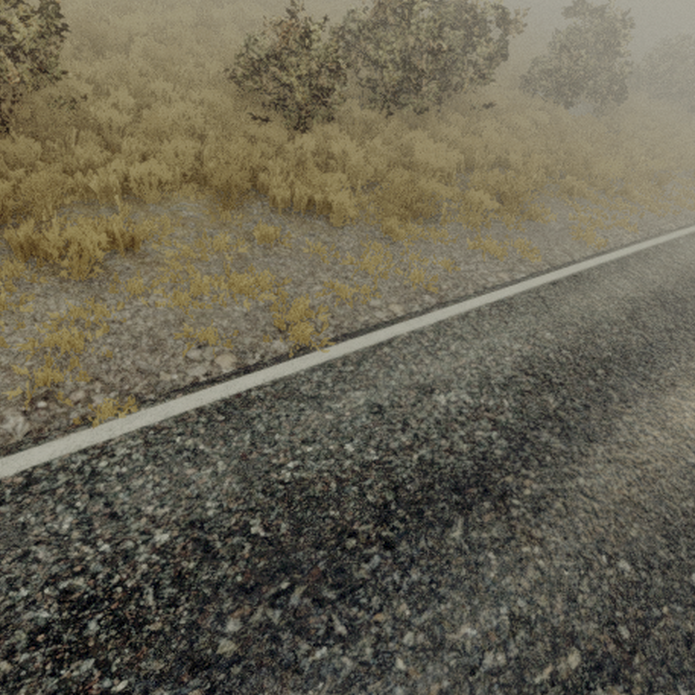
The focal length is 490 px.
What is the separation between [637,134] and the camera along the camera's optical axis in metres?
17.9

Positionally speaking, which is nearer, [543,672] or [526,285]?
[543,672]

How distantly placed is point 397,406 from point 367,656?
213cm

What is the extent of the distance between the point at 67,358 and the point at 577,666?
4.69 m

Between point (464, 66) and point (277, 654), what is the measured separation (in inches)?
512

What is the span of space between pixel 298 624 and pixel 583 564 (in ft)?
7.72

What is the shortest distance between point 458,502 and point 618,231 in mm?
8805

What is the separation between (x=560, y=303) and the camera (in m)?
7.05

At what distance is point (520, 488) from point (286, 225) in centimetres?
465

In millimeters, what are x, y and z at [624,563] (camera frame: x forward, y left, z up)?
(4088, -2311, -1787)

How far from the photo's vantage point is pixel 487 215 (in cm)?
909

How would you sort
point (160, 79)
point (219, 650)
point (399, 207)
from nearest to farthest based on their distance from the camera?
point (219, 650) < point (399, 207) < point (160, 79)

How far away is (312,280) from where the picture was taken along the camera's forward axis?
6194 mm

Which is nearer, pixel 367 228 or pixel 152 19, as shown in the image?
pixel 367 228

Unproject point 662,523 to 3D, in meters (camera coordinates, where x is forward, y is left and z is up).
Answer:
(4.49, -2.91, -1.61)

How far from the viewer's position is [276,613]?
320cm

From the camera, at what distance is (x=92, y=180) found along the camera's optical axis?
6.07 m

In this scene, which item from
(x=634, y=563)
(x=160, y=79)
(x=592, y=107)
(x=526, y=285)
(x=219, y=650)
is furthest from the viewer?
(x=592, y=107)

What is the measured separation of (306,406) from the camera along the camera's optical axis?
4502mm

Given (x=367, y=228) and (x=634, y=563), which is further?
(x=367, y=228)

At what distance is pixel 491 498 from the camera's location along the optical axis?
4.23 meters

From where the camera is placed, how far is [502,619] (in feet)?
11.5
